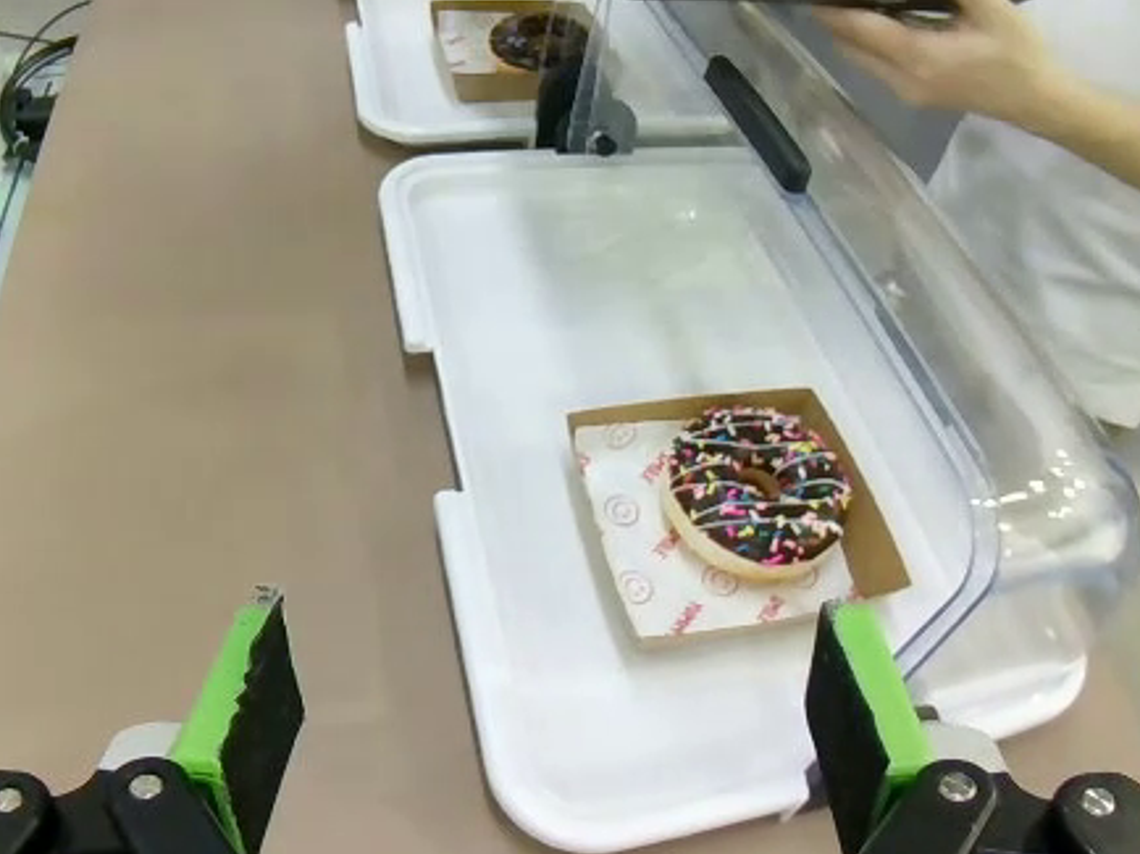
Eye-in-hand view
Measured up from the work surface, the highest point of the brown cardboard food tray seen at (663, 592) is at 3.3 centimetres.
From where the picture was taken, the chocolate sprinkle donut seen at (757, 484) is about 44.1 centimetres away.
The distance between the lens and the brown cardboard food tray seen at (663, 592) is 43.5 centimetres.
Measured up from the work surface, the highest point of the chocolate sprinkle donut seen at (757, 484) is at 4.4 centimetres.
